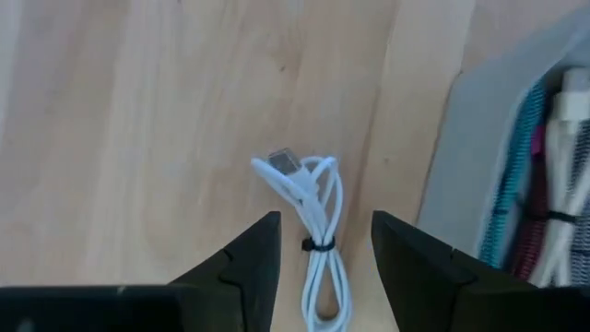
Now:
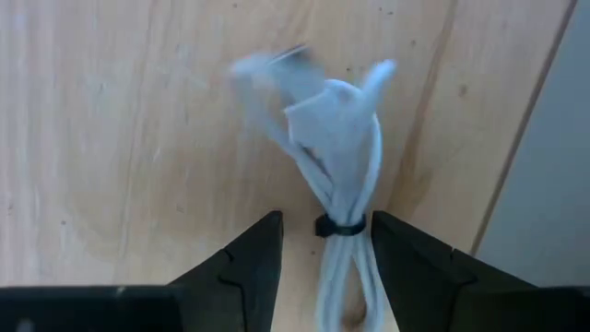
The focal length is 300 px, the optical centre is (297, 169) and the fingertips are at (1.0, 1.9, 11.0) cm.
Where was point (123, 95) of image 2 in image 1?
[182, 172]
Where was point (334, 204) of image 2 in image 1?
[313, 231]
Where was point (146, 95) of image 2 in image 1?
[194, 171]
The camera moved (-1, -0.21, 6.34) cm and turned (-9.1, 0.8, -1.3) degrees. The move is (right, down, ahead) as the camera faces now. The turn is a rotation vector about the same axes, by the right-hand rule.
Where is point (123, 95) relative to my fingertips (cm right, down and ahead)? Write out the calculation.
Same point in image 1: (182, 172)
Lens distortion: small
Corrected for the turn = (182, 172) rotated by (9.1, -0.8, 1.3) degrees = (176, 121)
Parallax in x = 176 - 123 = 53 px
Pixels from centre = 176 - 297 = -121 px
Depth = (focal length · move right - pixels from centre · move ahead) / parallax = (300 · (-1) - (-121) · 6.34) / 53 = (-300 - (-767.14)) / 53 = 467.14 / 53 = 8.8 cm
Right of the camera = (x - centre x) · depth / focal length = (123 - 297) · 8.8 / 300 = -5.1 cm
Down from the camera = (y - centre y) · depth / focal length = (95 - 169) · 8.8 / 300 = -2.2 cm
Offset = (right, down, depth) - fingertips = (-5.1, -2.2, 8.8) - (1.0, 1.9, 11.0) = (-6.1, -4.1, -2.2) cm
Would closing now pinch that exact spot? no
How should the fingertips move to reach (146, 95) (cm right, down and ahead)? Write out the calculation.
Same point in image 1: (194, 171)
Lens distortion: small
Corrected for the turn = (194, 171) rotated by (9.1, -0.8, 1.3) degrees = (189, 120)
Parallax in x = 189 - 146 = 43 px
Pixels from centre = 189 - 297 = -108 px
Depth = (focal length · move right - pixels from centre · move ahead) / parallax = (300 · (-1) - (-108) · 6.34) / 43 = (-300 - (-684.72)) / 43 = 384.72 / 43 = 8.9 cm
Right of the camera = (x - centre x) · depth / focal length = (146 - 297) · 8.9 / 300 = -4.5 cm
Down from the camera = (y - centre y) · depth / focal length = (95 - 169) · 8.9 / 300 = -2.2 cm
Offset = (right, down, depth) - fingertips = (-4.5, -2.2, 8.9) - (1.0, 1.9, 11.0) = (-5.5, -4.1, -2.1) cm
Would closing now pinch that exact spot? no
